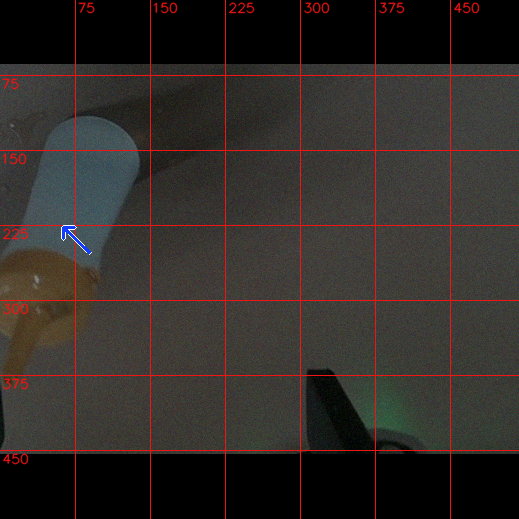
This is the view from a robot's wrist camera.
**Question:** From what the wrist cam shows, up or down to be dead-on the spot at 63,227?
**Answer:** Looks like up.

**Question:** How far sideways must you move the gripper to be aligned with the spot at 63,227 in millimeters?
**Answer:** About 57 mm to the left, I think.

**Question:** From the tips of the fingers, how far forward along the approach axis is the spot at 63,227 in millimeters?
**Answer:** 120 mm in the pointing direction.

